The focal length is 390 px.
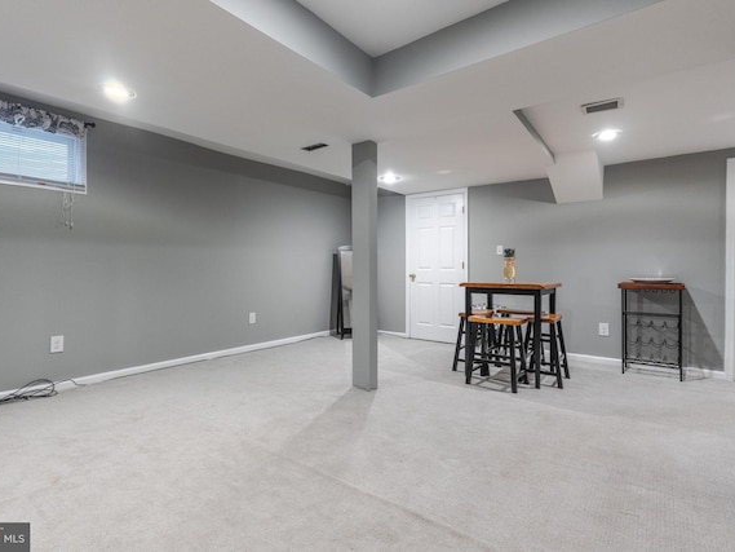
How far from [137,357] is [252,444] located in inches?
81.0

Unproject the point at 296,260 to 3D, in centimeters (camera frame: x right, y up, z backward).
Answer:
(-95, 21, -514)

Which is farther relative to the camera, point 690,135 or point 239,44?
point 690,135

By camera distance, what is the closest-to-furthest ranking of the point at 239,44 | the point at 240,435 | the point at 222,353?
the point at 239,44
the point at 240,435
the point at 222,353

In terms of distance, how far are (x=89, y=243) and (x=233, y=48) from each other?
2.36 metres

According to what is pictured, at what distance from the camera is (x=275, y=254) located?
4871 mm

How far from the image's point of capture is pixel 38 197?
9.63 feet

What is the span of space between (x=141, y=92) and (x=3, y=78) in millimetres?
675

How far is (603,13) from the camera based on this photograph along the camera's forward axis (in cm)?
163

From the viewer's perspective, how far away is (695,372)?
3.78 metres

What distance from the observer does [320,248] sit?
5.50m

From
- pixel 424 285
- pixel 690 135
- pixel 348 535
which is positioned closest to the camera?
pixel 348 535

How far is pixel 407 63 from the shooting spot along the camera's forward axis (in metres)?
2.23

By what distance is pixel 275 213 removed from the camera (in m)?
4.85

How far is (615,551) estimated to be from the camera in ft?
4.54

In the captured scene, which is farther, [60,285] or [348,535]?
[60,285]

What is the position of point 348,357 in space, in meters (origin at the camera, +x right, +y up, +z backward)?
(-0.22, -0.90, -4.30)

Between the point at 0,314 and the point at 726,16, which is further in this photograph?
the point at 0,314

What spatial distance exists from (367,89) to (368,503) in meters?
2.19

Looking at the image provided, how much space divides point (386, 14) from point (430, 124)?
0.95 metres

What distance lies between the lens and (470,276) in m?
5.07

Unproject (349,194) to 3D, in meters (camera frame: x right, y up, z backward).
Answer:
(-0.29, 1.25, -5.97)

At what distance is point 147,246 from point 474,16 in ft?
10.7
